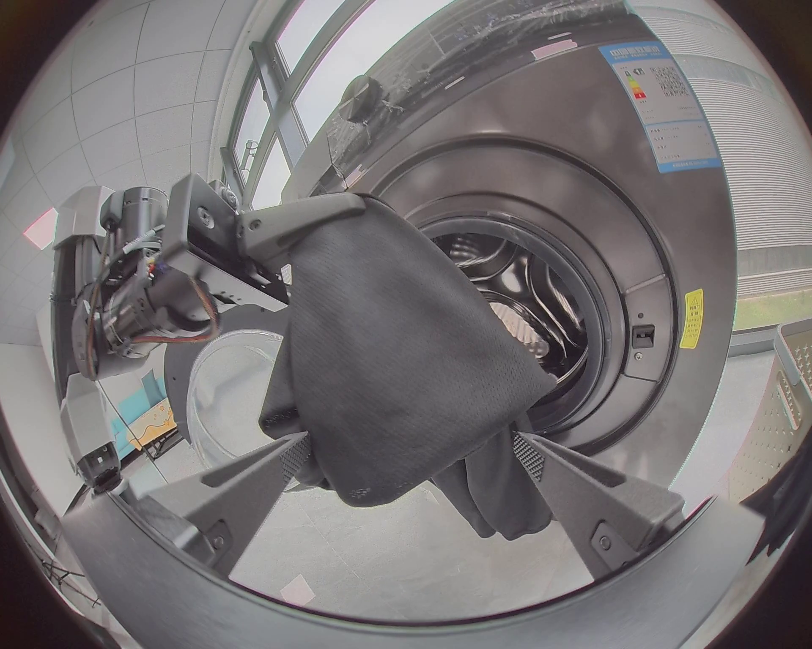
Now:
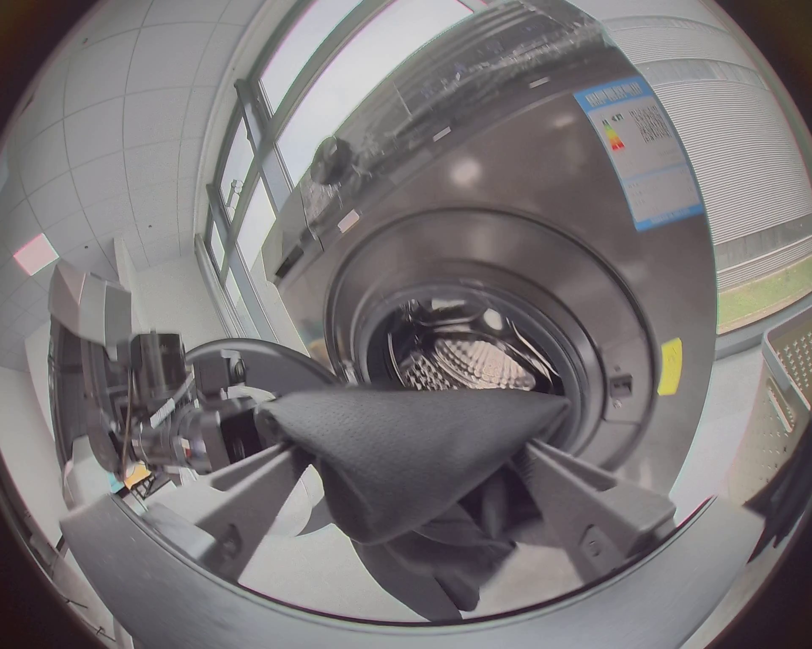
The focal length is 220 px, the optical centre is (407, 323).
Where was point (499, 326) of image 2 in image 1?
[517, 288]
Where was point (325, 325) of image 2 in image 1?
hidden
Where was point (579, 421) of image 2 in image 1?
[599, 371]
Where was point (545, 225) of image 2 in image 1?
[573, 159]
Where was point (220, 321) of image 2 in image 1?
hidden
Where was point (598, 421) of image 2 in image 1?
[618, 375]
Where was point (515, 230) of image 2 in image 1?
[543, 163]
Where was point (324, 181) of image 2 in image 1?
[352, 117]
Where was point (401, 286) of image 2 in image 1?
[426, 220]
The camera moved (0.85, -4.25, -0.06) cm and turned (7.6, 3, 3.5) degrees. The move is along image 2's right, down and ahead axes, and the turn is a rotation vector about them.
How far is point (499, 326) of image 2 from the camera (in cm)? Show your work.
In image 1: (517, 288)
Lens distortion: too large to triangulate
Depth by eye ≈ 49.3 cm
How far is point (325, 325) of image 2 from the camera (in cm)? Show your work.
In image 1: hidden, so can't triangulate
Depth by eye ≈ 35.6 cm
